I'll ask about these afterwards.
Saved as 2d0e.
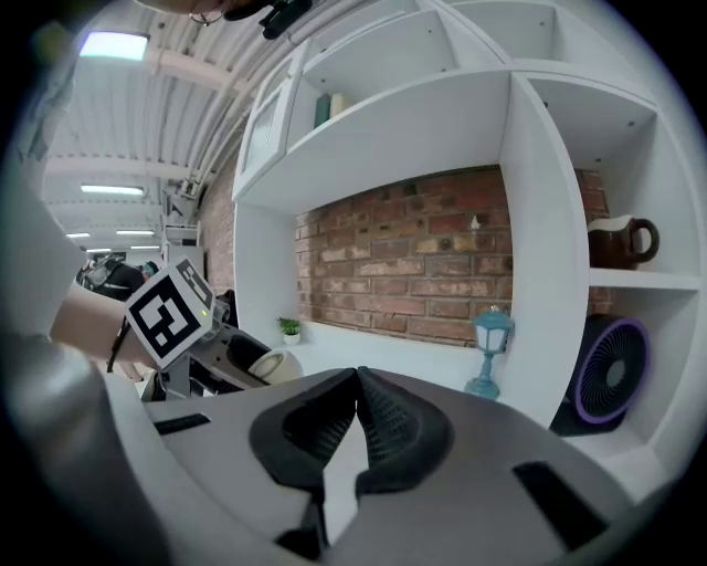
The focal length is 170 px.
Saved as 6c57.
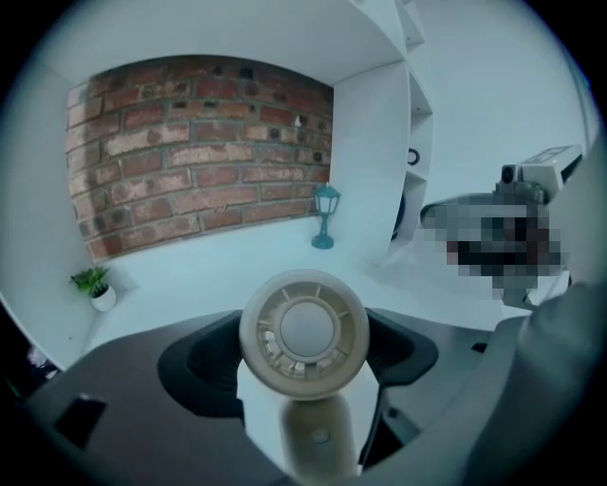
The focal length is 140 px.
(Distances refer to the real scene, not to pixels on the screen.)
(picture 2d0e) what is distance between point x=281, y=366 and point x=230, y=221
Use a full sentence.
Between point x=281, y=366 and point x=230, y=221, the distance is 181.5 cm.
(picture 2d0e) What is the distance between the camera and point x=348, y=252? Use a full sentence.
Point x=348, y=252 lies at roughly 62.1 cm from the camera.
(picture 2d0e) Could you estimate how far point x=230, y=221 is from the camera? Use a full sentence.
Point x=230, y=221 is at a depth of 137.5 cm.
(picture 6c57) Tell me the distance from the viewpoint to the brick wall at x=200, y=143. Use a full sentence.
From the lens, the brick wall at x=200, y=143 is about 28.4 cm away.
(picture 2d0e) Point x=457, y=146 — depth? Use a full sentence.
The camera is separated from point x=457, y=146 by 25.6 cm.
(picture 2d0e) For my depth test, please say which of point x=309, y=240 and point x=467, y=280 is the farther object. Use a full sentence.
In terms of distance to the camera, between point x=309, y=240 and point x=467, y=280 the larger belongs to point x=309, y=240.
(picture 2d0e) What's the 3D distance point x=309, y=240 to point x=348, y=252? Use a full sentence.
The distance separating point x=309, y=240 and point x=348, y=252 is roughly 23.0 cm.
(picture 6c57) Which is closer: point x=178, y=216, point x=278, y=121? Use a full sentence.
Checking point x=178, y=216 against point x=278, y=121, the one with less depth is point x=178, y=216.
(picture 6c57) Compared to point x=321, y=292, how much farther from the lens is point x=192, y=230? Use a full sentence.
From the camera, point x=192, y=230 is more distant than point x=321, y=292 by 25.5 cm.
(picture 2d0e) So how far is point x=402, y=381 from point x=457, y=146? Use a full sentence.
The direct distance between point x=402, y=381 and point x=457, y=146 works out to 42.6 cm.
